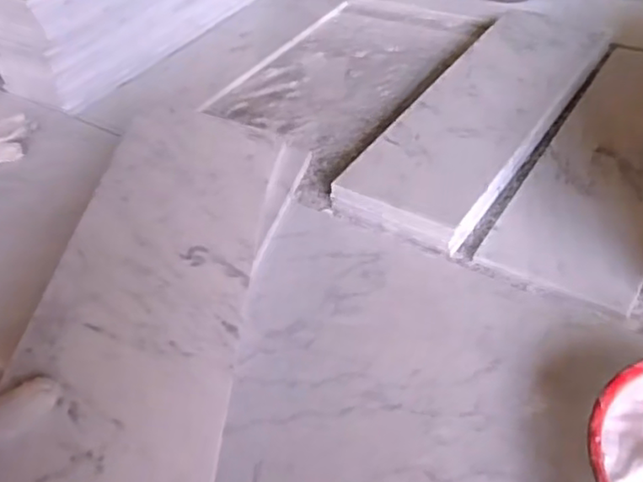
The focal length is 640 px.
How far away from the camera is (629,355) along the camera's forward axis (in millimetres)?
534

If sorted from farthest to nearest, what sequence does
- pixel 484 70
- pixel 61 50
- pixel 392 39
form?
pixel 392 39, pixel 61 50, pixel 484 70

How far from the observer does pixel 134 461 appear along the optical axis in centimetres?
44.1

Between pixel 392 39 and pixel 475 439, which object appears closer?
pixel 475 439

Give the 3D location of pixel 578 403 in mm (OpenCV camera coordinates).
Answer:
(205, 128, 511)

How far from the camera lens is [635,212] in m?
0.639

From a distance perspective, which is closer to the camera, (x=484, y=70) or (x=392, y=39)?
(x=484, y=70)

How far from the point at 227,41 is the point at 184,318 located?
675 millimetres

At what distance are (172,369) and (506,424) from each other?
0.263 meters

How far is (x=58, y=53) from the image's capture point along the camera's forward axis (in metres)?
0.910

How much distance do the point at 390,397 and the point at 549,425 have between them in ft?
0.417

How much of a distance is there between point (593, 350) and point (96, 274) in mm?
419

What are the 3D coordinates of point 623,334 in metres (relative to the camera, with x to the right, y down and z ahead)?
(0.264, 0.080, 0.556)

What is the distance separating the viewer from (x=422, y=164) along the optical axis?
2.339ft

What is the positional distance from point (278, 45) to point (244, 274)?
0.566m

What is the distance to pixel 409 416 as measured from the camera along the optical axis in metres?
0.532

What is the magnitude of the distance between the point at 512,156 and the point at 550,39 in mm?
245

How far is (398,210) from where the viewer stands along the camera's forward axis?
2.177 ft

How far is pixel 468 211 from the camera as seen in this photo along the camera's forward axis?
2.177 feet

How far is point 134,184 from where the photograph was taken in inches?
24.88

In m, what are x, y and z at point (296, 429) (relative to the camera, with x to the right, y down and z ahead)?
(-0.019, 0.151, 0.536)

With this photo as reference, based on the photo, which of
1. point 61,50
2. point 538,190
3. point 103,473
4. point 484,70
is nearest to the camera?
point 103,473
